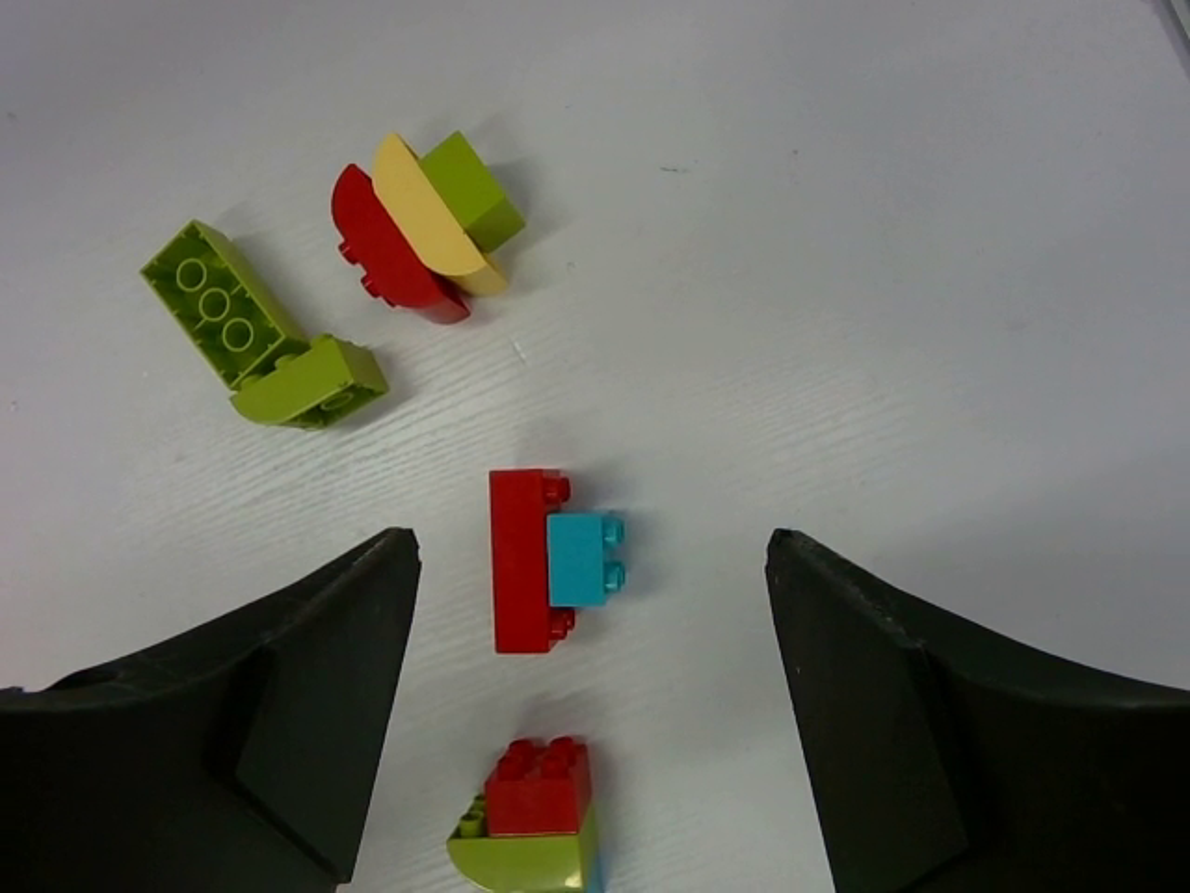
- Moving the red lego near x=398, y=279 away from the photo's centre by pushing: which side is the pusher on, left or right?
= right
- Suppose the lime-green lego near x=456, y=172 and the green lego near x=199, y=278 switched positions. On which side of the green lego near x=199, y=278 would the lime-green lego near x=456, y=172 then be, left or right?
= left
- Which is horizontally closer to the left edge of the image, the green lego near x=199, y=278 or the red lego near x=398, y=279?
= the green lego
